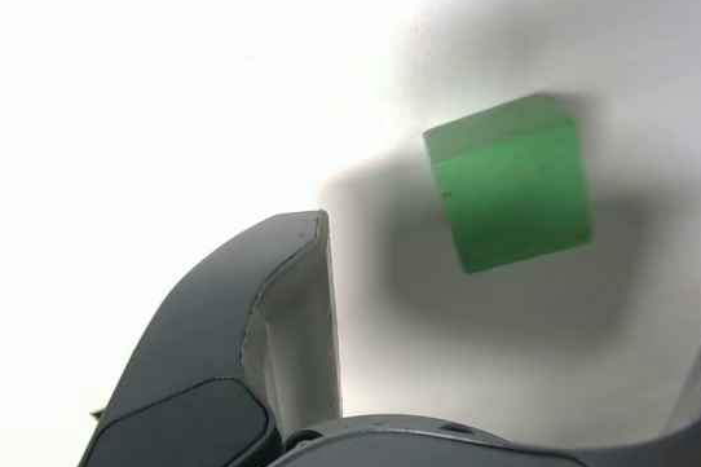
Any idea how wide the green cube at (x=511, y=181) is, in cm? 4.0 cm
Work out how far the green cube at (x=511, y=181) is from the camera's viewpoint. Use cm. 14.6 cm
